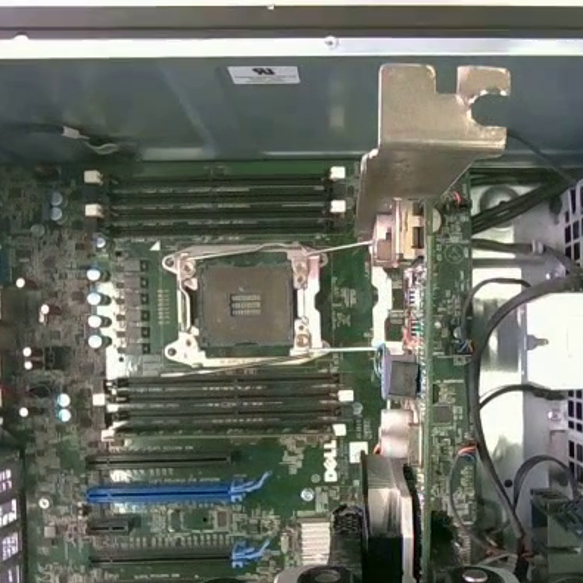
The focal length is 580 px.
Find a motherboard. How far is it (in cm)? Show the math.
Location: (209, 349)
Edges: (5, 414), (464, 395)
Apparent span = sqrt((464 - 5)^2 + (414 - 395)^2) = 459 px
Physical span ≈ 28.6 cm
Distance from the camera = focal length * physical span / apparent span = 580 * 28.6 / 459 = 36.1 cm
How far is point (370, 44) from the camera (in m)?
0.218
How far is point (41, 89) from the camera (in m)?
0.253
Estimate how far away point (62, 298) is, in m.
0.359
